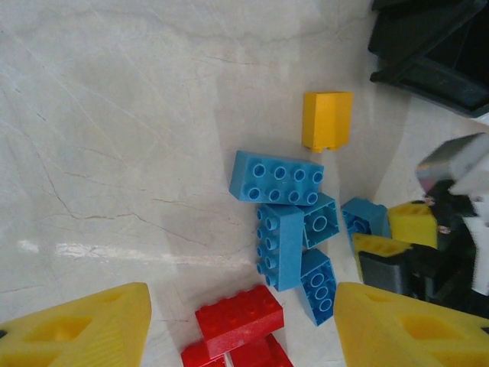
> If you measured straight from the yellow brick at (326, 116) to the red lego at (241, 319) with a ruler, what would you get? Roughly is fine. Answer in a sentence.
The Euclidean distance from the yellow brick at (326, 116) to the red lego at (241, 319) measures 6 in.
> Before I pick it up, is the yellow brick at (326, 116) wider than 0.6 in?
Yes.
